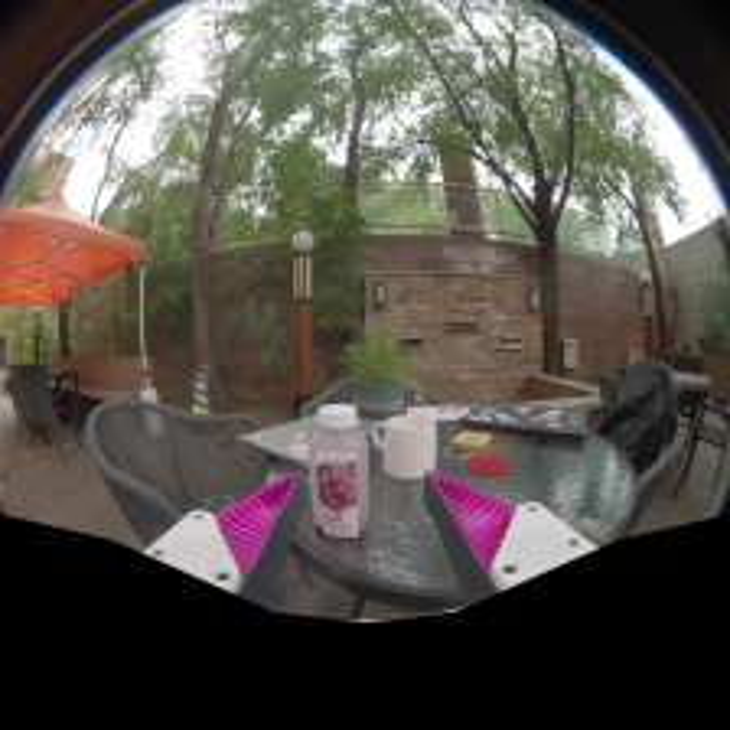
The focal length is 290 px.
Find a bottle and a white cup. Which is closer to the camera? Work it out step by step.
Bottle: pixel (337, 448), depth ≈ 33.7 cm
White cup: pixel (408, 444), depth ≈ 49.2 cm
Depths: 33.7 < 49.2
Answer: bottle
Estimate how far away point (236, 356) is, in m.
3.303
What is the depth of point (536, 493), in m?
0.363
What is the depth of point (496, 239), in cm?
340.8
